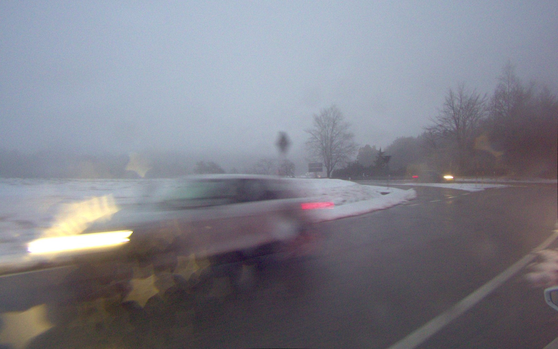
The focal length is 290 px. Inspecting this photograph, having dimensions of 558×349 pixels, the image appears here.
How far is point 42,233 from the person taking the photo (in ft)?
22.7

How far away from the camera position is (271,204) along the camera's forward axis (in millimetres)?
4689

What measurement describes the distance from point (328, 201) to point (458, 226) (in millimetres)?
5052

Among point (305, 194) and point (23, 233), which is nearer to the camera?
point (305, 194)

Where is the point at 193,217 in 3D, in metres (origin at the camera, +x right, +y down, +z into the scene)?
(-1.17, 0.53, 3.82)

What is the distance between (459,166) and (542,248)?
170ft

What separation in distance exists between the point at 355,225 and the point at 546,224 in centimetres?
572

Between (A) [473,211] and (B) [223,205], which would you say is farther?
(A) [473,211]

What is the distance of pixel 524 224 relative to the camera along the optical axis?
8.28m

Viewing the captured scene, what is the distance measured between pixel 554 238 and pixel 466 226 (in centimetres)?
182

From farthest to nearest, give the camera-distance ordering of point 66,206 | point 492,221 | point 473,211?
point 473,211 > point 492,221 > point 66,206

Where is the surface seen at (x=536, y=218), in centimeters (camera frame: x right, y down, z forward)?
(832, 132, 933)

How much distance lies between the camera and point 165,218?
3.70 meters

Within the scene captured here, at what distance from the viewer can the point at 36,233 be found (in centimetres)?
684

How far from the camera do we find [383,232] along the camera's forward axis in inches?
290

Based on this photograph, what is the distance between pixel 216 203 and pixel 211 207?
0.11 meters

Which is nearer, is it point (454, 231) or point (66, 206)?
point (454, 231)

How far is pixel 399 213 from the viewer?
1086cm

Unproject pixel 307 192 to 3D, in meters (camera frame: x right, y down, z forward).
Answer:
(0.49, 0.28, 5.27)

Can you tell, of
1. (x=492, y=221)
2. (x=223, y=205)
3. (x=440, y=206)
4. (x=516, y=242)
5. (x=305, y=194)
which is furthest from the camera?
(x=440, y=206)

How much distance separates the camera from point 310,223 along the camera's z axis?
16.7ft

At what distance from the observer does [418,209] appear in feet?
39.0

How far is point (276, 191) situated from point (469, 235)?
5.26 metres
